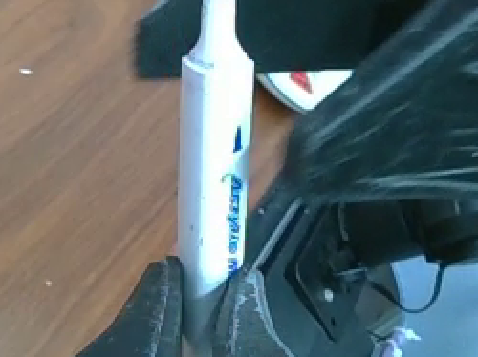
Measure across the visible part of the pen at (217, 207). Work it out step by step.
Actual size ≈ 1.2 cm
Edge pixels: (179, 206), (246, 209)
Size in pixels = sqrt((246 - 179)^2 + (209 - 206)^2) = 67 px
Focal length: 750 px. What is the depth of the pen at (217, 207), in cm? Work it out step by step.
Depth = focal length * actual size / size in pixels = 750 * 1.2 / 67 = 13.4 cm
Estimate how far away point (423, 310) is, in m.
0.69
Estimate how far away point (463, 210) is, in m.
0.52
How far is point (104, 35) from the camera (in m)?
0.45
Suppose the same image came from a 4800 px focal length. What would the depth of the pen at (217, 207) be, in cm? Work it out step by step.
Depth = focal length * actual size / size in pixels = 4800 * 1.2 / 67 = 86.0 cm
